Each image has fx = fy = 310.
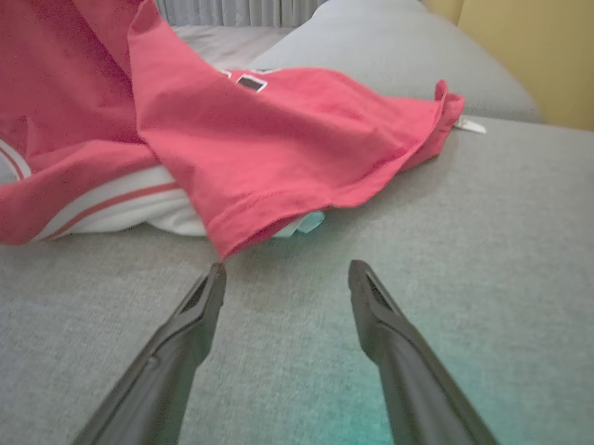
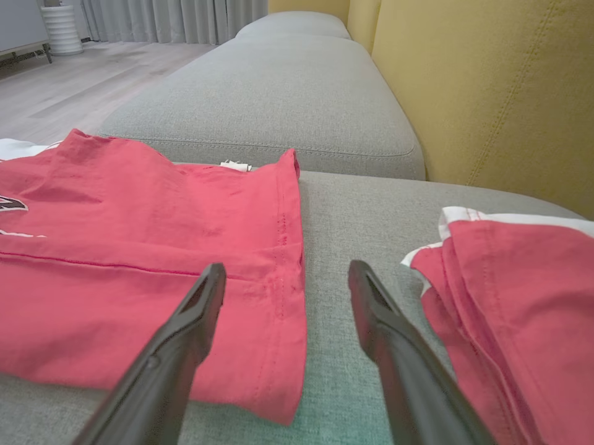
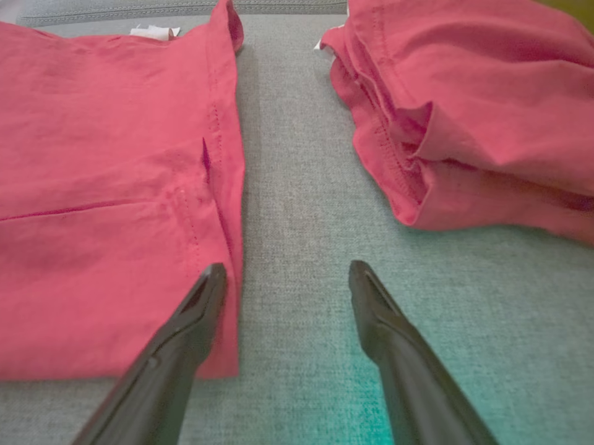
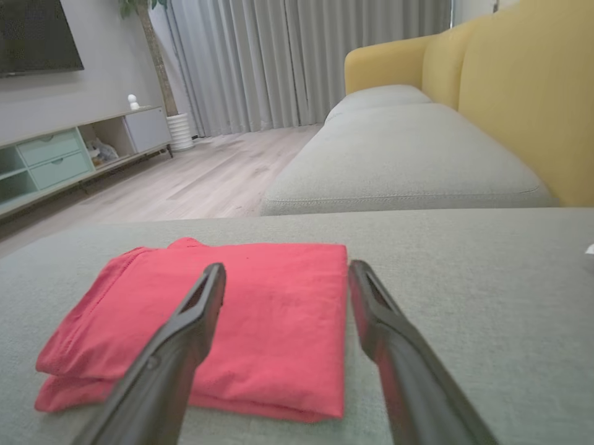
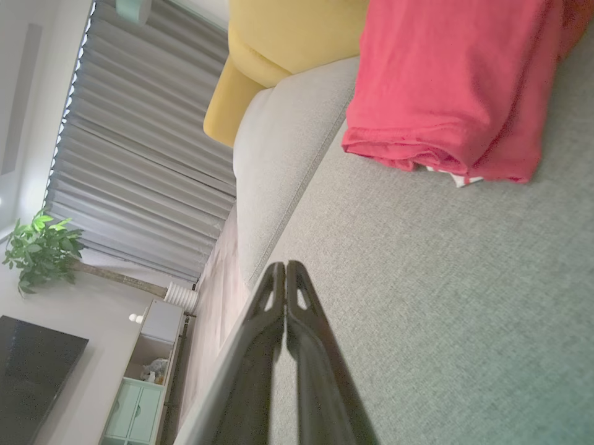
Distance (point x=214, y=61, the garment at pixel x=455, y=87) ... 140.9 inches
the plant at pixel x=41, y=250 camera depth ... 105.5 inches
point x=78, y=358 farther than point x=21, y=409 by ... 20.4 inches
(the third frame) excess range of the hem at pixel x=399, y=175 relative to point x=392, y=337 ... 2.5 inches
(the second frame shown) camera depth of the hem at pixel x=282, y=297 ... 5.9 inches
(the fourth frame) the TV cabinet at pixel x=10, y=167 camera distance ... 67.4 inches
